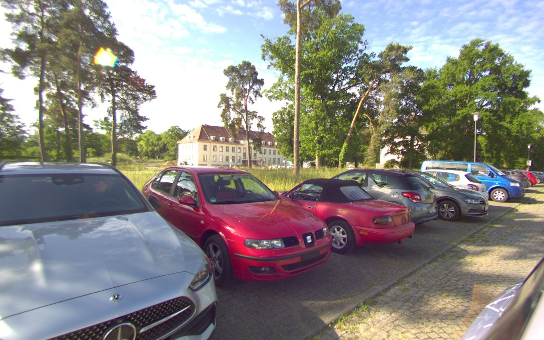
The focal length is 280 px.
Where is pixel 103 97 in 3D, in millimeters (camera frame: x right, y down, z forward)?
(-22508, -9281, 37383)

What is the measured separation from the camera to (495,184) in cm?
1429

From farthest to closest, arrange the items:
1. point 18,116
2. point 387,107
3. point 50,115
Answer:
point 18,116 → point 50,115 → point 387,107

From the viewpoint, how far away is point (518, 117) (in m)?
50.8

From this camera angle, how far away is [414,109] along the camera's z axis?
55.5 meters

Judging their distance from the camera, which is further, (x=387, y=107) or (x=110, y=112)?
(x=387, y=107)

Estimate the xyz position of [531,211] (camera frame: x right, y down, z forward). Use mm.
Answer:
(9811, 1496, 10793)

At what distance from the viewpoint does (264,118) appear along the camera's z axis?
2255 inches

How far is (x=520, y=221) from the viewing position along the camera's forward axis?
8.42 meters

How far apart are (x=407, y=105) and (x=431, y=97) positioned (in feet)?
13.5

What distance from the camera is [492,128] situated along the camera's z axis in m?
55.7

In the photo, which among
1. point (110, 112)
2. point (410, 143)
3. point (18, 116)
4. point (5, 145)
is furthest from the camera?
point (18, 116)

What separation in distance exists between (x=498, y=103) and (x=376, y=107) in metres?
33.9

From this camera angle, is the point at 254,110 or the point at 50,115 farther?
the point at 254,110

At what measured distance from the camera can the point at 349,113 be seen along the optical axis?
48747mm

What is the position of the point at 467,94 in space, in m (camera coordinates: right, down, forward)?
(36.62, -13.68, 53.14)

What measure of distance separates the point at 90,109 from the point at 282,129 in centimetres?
4474

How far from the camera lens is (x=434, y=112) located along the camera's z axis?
182 ft

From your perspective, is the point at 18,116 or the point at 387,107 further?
the point at 18,116

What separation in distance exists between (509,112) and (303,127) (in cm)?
3848

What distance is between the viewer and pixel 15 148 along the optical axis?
76.0 metres

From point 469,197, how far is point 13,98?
53.7 m

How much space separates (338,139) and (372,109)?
22.7 ft
